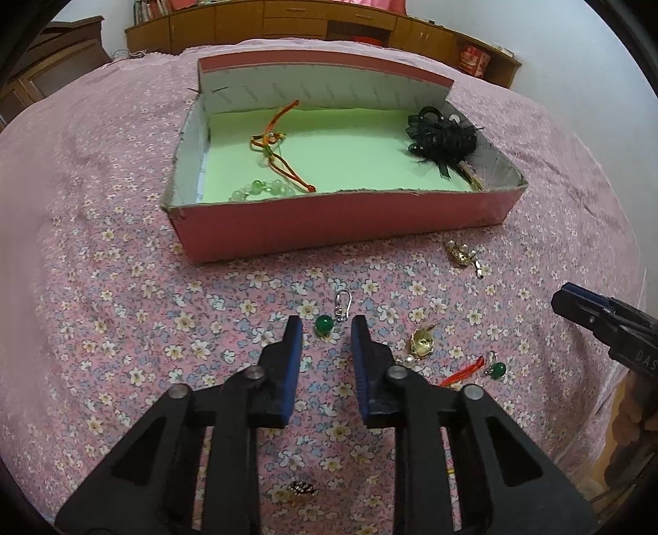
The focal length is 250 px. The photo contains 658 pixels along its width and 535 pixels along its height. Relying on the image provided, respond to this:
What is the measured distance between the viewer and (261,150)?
0.691 ft

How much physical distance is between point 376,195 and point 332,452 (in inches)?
5.58

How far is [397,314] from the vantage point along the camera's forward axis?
0.154m

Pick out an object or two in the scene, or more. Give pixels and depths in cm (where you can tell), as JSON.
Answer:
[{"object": "pale bead bracelet", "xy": [262, 187]}, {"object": "green bead earring", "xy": [325, 323], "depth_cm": 14.4}, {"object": "small dark stud", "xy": [302, 488], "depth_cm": 9.7}, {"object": "red corded charm", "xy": [465, 373], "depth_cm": 13.7}, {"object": "red-orange cord", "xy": [268, 152]}, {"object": "pink box", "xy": [329, 222], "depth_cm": 15.0}]

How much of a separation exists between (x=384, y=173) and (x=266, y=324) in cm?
16.2

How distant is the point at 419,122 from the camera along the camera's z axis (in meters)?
0.226

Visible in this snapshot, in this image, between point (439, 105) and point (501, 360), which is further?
point (439, 105)

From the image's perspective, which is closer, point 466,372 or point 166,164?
point 466,372

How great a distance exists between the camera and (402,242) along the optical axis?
0.593 ft

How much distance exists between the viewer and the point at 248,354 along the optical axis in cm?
13.4

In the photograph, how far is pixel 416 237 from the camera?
0.606ft

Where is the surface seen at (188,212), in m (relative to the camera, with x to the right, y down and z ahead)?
(-0.070, -0.028, 0.117)

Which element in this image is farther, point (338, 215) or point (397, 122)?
point (397, 122)

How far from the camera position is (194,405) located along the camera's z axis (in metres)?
0.064

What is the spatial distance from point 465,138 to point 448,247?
0.133 m

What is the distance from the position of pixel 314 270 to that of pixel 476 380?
130 mm

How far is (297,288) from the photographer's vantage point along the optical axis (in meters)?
0.157

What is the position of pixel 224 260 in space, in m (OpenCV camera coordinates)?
(-0.066, -0.005, 0.160)
